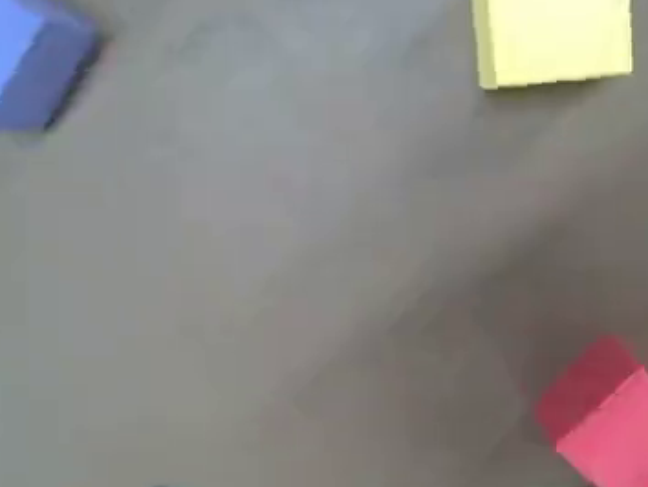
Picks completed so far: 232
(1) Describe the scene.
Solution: Three coloured blocks sit near the edges of a plain grey surface: a blue one at the top left, a yellow one at the top right and a red one at the bottom right. Each is partly cut off by the frame or close to its edge. The middle of the surface is empty, with a soft shadow across the right side.
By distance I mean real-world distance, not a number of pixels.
(2) Compute the norm of the vector from the point at <506, 348> to the point at <412, 284>.
Solution: approximately 6.5 cm
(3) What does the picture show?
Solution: A blurry view of a grey surface with a blue, a yellow and a red block around its edges.
(4) how far away is the red cube at <626, 429> from the point at <431, 178>
Solution: approximately 16.3 cm
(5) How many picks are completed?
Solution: 232 picks
